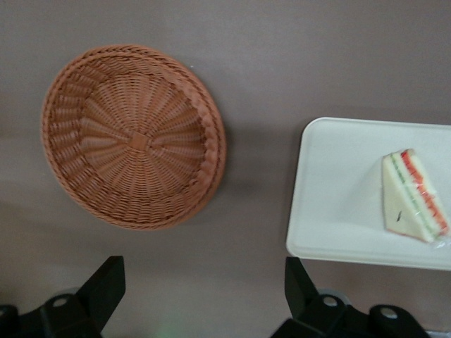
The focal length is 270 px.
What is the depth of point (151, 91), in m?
0.433
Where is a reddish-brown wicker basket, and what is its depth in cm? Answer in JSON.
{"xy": [133, 137], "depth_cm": 46.0}
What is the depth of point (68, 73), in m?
0.392
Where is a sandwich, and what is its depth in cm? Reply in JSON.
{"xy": [415, 195], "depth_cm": 41.6}
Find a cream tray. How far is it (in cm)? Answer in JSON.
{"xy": [339, 211], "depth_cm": 49.4}
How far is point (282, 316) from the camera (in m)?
0.581
